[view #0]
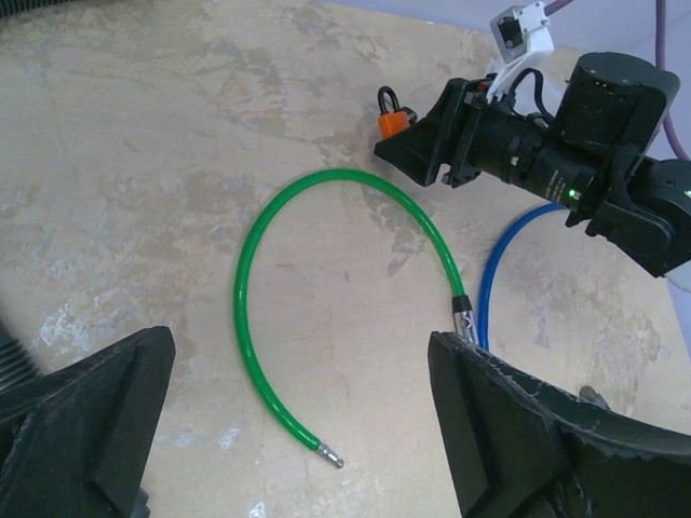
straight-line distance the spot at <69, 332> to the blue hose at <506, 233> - 51 centimetres
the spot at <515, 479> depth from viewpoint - 8 centimetres
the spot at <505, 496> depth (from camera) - 9 centimetres
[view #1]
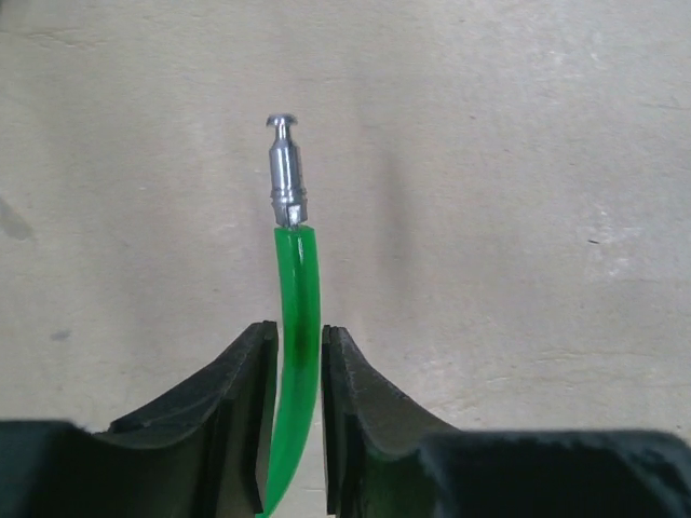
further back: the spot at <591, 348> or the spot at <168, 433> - the spot at <591, 348>
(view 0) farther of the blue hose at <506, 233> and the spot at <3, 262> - the blue hose at <506, 233>
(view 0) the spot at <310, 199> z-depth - 49 centimetres
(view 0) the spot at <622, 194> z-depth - 36 centimetres
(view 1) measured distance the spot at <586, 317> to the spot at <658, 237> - 4 centimetres
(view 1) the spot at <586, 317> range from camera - 21 centimetres
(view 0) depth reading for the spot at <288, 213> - 47 centimetres
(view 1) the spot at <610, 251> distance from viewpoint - 20 centimetres
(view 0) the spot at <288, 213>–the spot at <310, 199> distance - 3 centimetres
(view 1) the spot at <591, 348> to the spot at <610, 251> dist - 4 centimetres
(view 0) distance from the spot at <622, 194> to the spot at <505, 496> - 34 centimetres
